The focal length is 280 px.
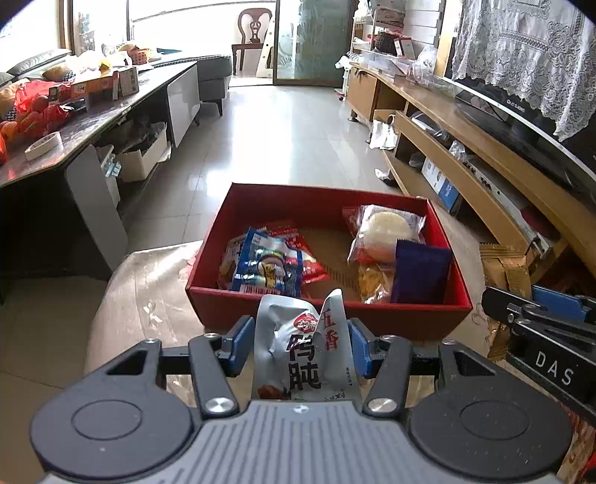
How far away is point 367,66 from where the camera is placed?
1.076 meters

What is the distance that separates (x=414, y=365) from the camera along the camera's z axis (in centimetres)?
8.8

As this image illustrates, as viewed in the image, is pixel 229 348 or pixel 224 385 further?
pixel 229 348

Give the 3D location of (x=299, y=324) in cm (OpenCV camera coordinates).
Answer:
(-0.1, 3.1, 13.4)

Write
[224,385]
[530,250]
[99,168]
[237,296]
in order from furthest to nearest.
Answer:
1. [99,168]
2. [530,250]
3. [237,296]
4. [224,385]

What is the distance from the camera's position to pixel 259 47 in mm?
2229

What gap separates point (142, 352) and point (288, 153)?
1.093m

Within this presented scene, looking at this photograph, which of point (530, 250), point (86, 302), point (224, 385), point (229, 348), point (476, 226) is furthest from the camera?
point (476, 226)

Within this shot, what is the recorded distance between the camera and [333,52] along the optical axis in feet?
6.318

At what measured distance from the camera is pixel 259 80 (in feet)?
6.948

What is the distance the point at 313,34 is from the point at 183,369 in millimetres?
2559

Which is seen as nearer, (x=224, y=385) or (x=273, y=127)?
(x=224, y=385)

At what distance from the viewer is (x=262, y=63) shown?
2.161 m

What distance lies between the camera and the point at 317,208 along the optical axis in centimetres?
34.7

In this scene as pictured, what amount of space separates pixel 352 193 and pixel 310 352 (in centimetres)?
24.8

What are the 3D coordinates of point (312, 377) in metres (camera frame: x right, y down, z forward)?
(0.005, 0.054, 0.122)

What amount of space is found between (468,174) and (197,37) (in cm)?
322.9

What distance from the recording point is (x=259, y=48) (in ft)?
7.380

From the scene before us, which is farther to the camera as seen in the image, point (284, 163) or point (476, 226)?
point (284, 163)

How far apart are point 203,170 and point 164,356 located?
0.988 metres

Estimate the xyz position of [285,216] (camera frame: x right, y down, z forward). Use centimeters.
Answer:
(-2.0, -5.5, 35.5)

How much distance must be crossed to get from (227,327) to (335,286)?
12.3 centimetres

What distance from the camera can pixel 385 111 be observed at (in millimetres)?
953
